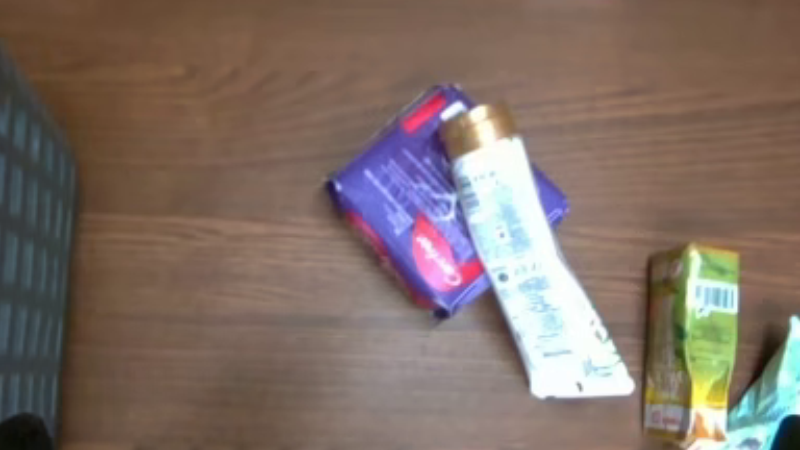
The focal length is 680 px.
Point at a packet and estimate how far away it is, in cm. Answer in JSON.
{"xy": [694, 271], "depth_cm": 46.4}
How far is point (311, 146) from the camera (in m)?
0.52
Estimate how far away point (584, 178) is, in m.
0.54
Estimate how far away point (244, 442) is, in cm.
47.0
